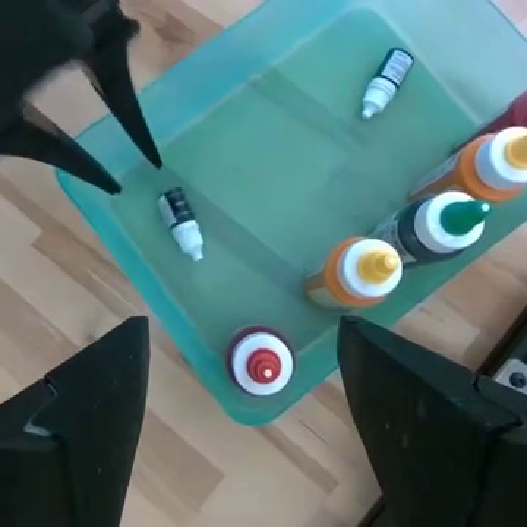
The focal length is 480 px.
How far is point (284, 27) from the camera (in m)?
0.337
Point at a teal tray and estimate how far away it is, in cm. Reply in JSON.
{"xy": [293, 173], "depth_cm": 32.5}
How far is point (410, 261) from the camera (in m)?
0.253
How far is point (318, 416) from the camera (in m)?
0.307
